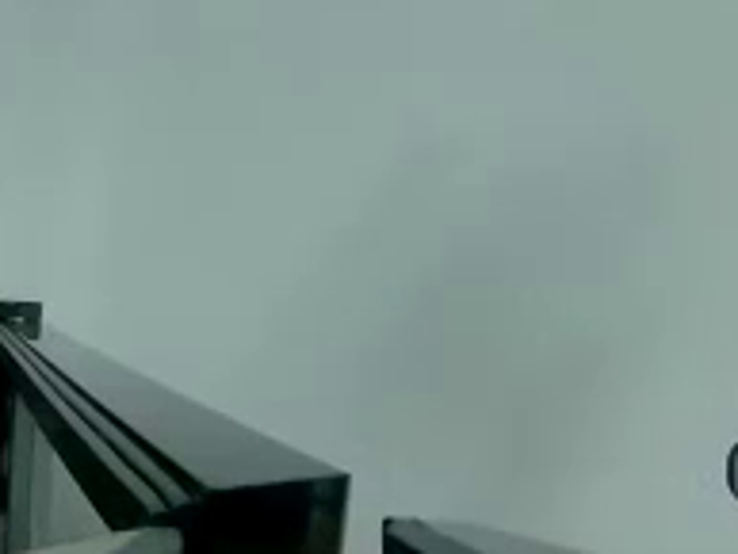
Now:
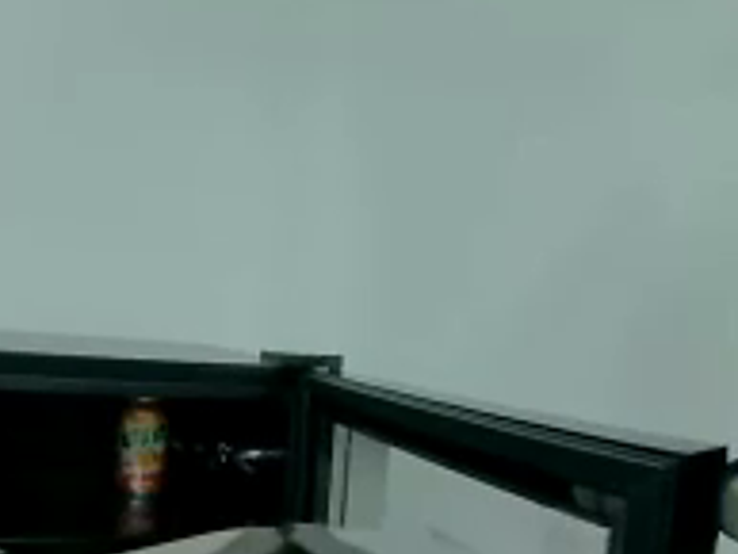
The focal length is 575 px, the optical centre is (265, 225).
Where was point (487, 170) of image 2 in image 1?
[256, 120]
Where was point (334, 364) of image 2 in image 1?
[31, 314]
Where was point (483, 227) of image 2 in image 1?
[246, 181]
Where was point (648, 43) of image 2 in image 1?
[441, 5]
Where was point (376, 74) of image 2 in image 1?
[154, 8]
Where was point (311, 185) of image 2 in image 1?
[68, 122]
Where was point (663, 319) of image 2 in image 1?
[426, 291]
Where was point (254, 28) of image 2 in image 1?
out of view
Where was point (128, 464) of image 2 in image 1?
out of view
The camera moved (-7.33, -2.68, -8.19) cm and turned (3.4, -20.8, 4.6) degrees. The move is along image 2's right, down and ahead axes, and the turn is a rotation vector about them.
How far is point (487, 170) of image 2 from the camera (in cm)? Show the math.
Match in image 1: (256, 120)
Lens distortion: too large to triangulate
Depth by eye ≈ 83.4 cm
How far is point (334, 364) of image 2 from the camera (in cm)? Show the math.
Match in image 1: (31, 314)
Lens distortion: too large to triangulate
Depth by eye ≈ 53.2 cm
